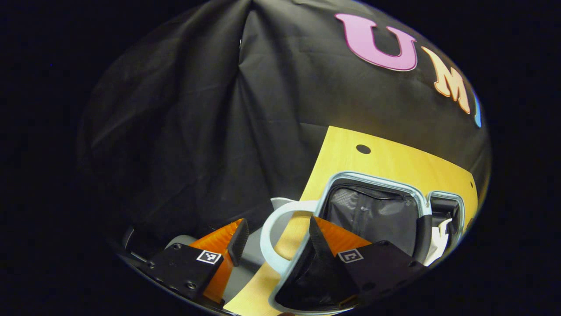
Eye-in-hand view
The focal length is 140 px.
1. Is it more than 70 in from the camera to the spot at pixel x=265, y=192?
no
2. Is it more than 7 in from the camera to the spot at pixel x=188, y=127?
yes
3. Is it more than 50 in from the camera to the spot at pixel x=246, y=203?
no
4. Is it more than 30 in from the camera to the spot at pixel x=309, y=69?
no
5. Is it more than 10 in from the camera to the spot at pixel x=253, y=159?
yes
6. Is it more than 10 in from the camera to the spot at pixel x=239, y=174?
yes
